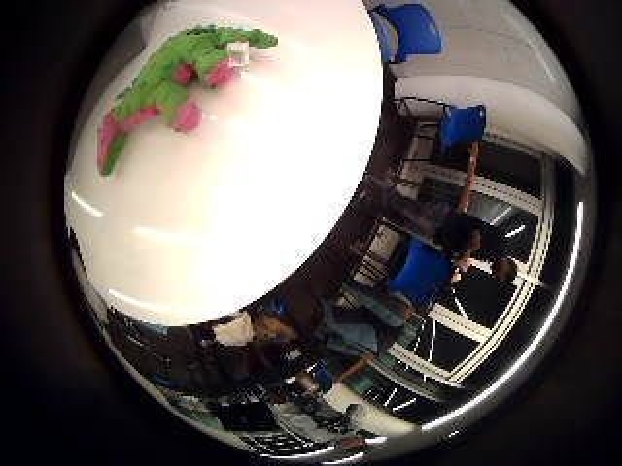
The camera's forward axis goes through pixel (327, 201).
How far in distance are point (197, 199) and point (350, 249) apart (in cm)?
195.7

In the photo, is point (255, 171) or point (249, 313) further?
point (249, 313)

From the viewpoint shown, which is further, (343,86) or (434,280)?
(434,280)

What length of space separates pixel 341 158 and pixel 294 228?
186 millimetres

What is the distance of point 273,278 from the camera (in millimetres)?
296

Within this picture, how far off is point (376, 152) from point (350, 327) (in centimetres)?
179.0

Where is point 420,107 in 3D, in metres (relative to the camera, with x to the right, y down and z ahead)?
(1.130, -1.091, 1.409)

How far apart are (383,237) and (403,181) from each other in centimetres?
97.6

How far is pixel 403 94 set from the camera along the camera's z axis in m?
1.434

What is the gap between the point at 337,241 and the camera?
5.517 ft

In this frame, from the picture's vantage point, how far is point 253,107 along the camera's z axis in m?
0.187

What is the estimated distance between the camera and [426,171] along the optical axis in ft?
7.085

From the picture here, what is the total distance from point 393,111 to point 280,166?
82.42 inches

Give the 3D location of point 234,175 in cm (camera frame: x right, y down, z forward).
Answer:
(-14.5, -3.3, 19.9)

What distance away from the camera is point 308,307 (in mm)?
1727

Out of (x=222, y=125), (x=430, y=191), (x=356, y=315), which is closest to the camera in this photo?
(x=222, y=125)

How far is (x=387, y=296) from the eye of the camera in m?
1.029

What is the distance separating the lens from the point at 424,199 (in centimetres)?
212.7

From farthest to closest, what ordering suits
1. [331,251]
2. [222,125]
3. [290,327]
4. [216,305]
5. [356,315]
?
[331,251] → [356,315] → [290,327] → [216,305] → [222,125]

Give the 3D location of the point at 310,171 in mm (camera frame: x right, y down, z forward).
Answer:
(-36, -50, 286)

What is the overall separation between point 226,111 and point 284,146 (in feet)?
0.363

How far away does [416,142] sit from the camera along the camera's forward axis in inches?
90.42
